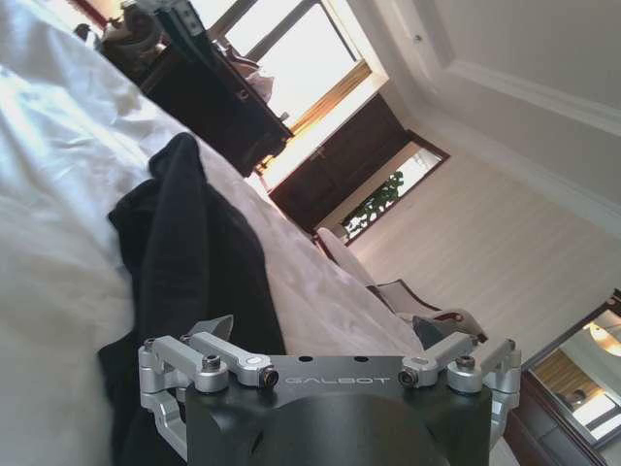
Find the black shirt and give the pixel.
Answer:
(194, 242)

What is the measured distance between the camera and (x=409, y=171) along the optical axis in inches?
203.19

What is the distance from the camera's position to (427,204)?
4543mm

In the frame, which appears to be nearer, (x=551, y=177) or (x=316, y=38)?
(x=551, y=177)

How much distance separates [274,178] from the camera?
509.4 cm

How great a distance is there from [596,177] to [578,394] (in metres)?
1.793

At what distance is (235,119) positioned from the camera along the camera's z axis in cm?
338.4

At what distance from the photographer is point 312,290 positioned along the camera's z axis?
0.716m

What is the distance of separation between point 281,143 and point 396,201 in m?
1.889

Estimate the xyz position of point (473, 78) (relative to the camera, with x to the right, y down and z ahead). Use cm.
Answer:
(163.3, -153.7, 366.6)

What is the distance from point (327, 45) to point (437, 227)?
8.722 feet

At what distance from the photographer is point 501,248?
3.751m

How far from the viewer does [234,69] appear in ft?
9.680

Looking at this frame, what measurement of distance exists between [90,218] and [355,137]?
4944 mm

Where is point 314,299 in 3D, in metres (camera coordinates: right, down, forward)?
(0.016, 0.117, 0.700)

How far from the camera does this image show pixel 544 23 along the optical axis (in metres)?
2.606

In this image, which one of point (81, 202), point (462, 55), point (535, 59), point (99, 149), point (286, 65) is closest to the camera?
point (81, 202)

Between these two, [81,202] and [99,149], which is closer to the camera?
[81,202]
